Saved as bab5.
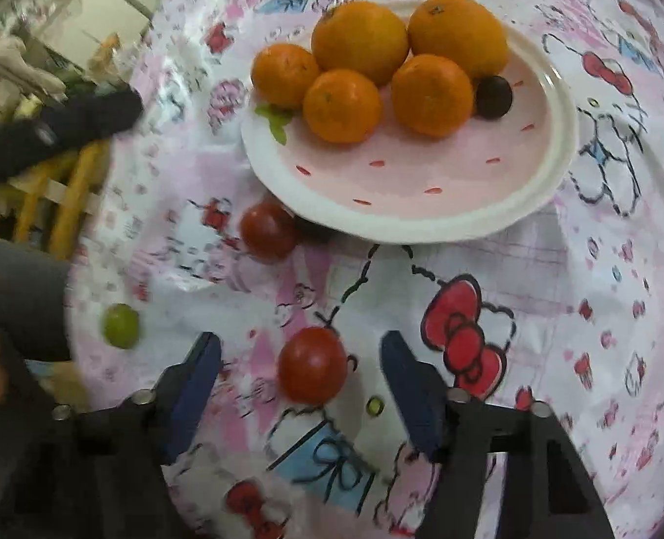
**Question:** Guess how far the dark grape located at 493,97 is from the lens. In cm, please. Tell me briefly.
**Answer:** The dark grape located at 493,97 sits about 12.9 centimetres away.

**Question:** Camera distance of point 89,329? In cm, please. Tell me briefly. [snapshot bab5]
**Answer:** Maybe 19.0 centimetres.

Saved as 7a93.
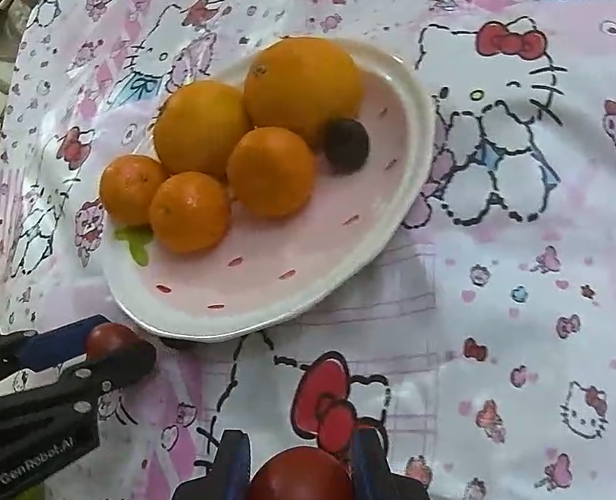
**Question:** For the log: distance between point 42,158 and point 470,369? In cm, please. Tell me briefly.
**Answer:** Estimated: 37.9 centimetres.

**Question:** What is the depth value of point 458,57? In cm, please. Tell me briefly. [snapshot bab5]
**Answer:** The camera is 12.2 centimetres from point 458,57.

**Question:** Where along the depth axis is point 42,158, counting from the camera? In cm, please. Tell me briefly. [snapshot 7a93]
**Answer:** Looks like 35.2 centimetres.

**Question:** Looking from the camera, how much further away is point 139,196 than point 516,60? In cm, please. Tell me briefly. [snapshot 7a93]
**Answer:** Around 4.1 centimetres deeper.

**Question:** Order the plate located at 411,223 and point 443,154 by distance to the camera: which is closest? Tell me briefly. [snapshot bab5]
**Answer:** That's the plate located at 411,223.

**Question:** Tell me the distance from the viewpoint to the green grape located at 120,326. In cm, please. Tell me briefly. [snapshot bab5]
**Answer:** 16.2 centimetres.

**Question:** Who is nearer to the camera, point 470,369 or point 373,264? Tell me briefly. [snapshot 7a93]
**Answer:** Going with point 470,369.

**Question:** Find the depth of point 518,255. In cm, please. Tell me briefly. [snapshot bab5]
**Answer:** 11.9 centimetres or so.

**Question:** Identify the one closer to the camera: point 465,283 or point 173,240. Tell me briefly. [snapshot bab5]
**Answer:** Point 465,283 is the nearer one.

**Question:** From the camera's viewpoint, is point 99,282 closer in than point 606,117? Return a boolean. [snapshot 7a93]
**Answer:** false

